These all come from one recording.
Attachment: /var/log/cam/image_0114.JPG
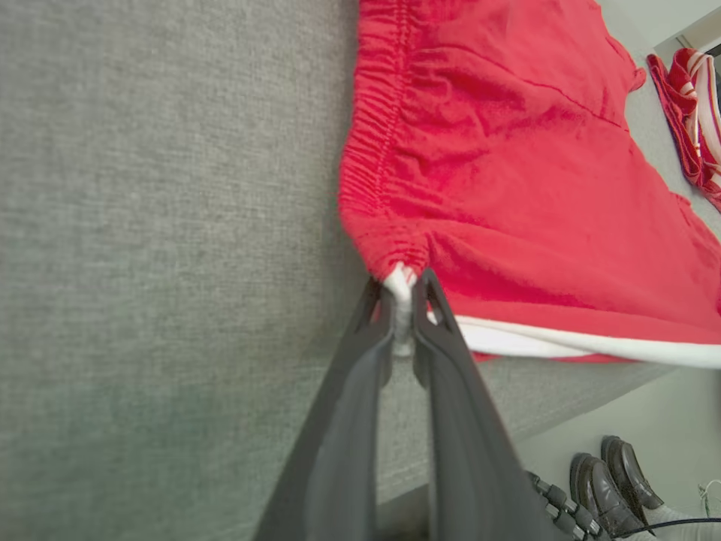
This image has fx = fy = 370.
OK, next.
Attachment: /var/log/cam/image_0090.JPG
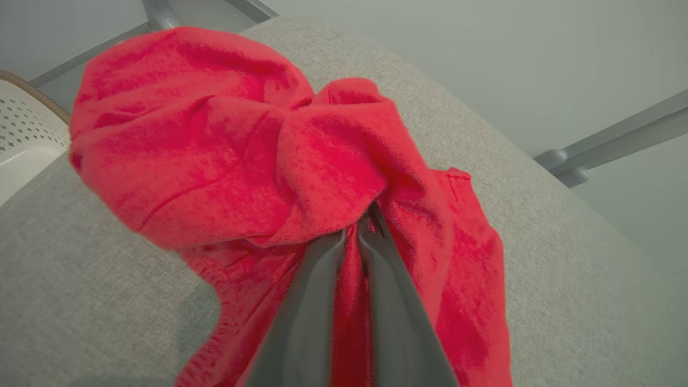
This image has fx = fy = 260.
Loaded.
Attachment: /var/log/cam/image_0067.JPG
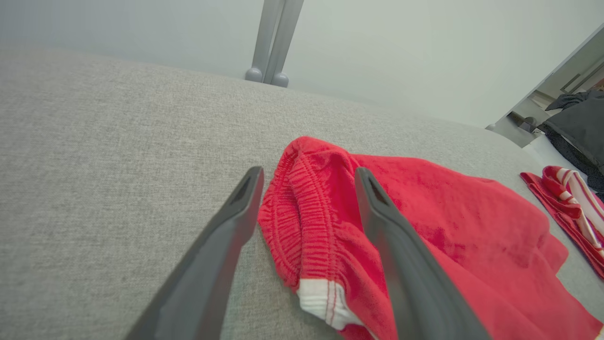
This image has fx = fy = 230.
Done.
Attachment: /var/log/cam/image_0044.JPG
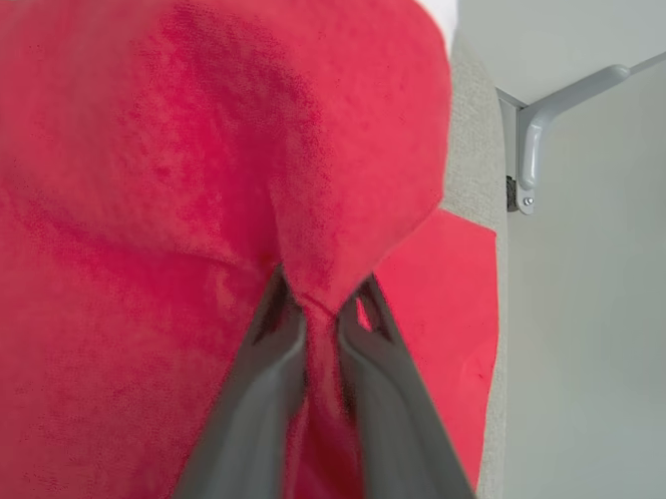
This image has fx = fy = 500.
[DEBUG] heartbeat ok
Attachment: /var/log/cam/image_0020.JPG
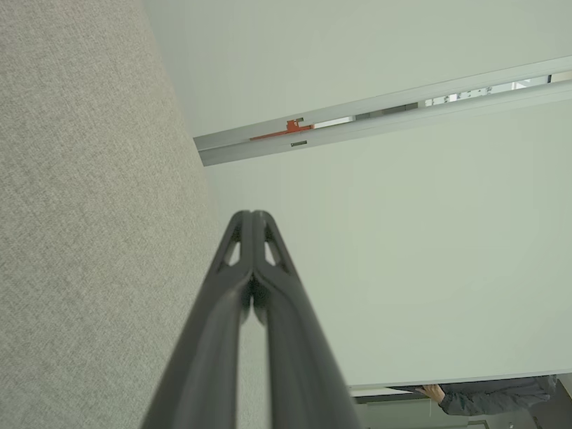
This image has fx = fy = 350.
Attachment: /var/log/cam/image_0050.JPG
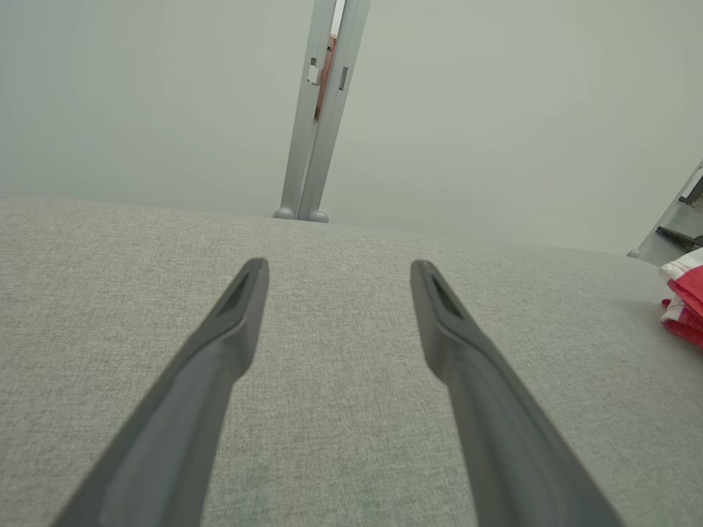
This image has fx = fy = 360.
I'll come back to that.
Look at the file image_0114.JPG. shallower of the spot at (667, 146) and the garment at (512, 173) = garment at (512, 173)
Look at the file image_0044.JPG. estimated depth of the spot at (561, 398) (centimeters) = 97.1
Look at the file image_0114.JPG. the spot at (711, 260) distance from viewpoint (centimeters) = 26.6
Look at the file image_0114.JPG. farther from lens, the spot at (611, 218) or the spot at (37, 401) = spot at (611, 218)
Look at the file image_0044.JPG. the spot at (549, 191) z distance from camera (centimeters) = 107.3
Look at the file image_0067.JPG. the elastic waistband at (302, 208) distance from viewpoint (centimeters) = 13.0
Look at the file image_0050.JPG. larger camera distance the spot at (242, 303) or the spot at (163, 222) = spot at (163, 222)
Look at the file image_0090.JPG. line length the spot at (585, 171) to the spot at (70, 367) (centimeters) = 76.0
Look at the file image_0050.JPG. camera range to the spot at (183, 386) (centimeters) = 6.4
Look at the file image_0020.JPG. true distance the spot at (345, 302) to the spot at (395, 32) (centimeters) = 71.9
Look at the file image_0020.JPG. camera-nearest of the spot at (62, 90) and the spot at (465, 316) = spot at (62, 90)
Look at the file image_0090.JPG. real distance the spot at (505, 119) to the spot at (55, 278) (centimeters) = 64.9
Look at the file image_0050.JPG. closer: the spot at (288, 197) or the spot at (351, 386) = spot at (351, 386)
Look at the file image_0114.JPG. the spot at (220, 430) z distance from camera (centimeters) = 10.5
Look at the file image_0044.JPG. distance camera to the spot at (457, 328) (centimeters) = 27.5
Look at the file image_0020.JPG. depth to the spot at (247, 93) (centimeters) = 70.0
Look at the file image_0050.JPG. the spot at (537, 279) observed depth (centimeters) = 38.9
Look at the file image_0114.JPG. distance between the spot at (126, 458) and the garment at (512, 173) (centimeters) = 18.5
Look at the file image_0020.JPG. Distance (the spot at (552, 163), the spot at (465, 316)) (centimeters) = 49.7
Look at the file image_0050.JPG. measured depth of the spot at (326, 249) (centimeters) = 32.9
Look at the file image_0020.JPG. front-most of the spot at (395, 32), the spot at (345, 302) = spot at (395, 32)
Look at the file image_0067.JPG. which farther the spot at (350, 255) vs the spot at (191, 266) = spot at (350, 255)
